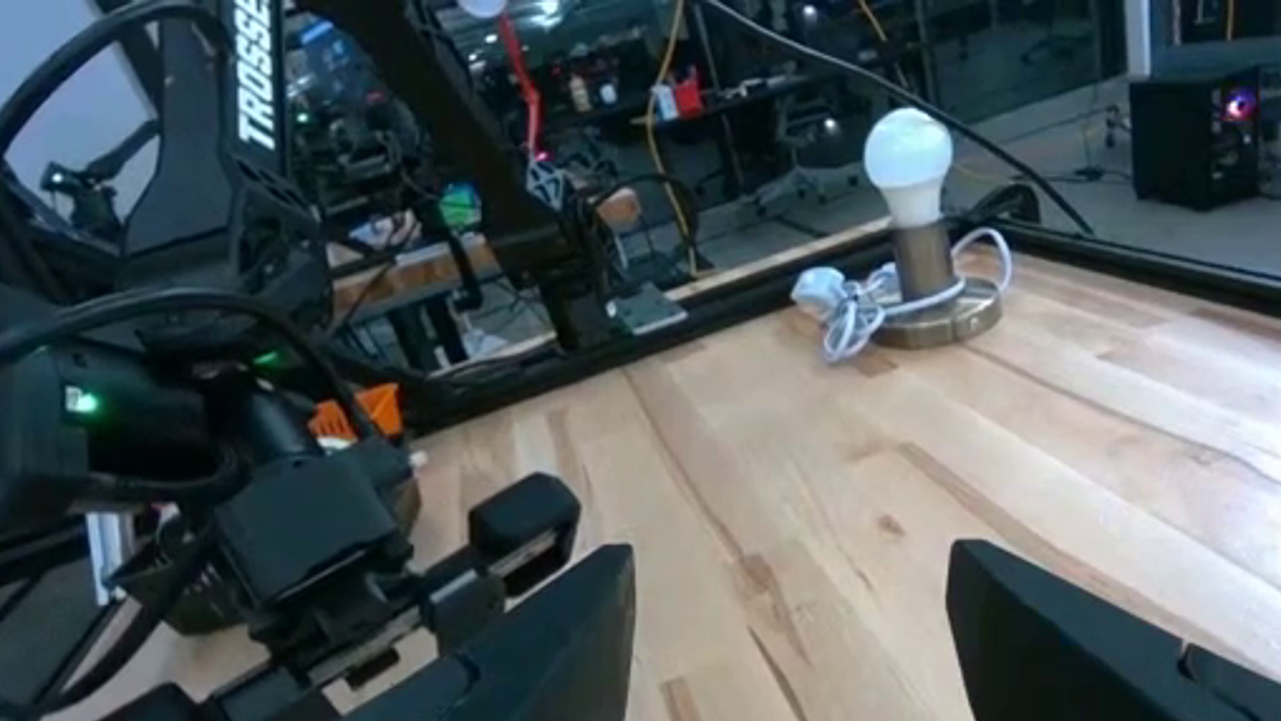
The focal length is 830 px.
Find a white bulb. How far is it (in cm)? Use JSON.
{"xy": [906, 142], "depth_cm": 57.4}
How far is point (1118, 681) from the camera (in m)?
0.07
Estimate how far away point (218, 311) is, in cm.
29.6
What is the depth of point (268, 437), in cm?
31.0
